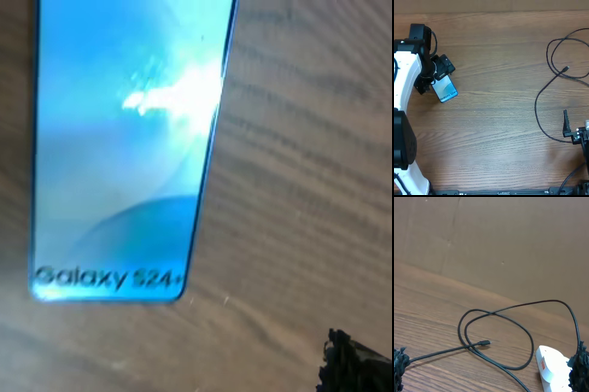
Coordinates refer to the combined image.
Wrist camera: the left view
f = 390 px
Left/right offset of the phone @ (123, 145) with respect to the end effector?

0.8 cm left

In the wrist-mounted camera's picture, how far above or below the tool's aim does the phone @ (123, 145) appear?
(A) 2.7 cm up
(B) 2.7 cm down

A

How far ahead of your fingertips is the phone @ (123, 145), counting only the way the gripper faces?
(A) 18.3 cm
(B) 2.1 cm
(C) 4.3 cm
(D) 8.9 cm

D

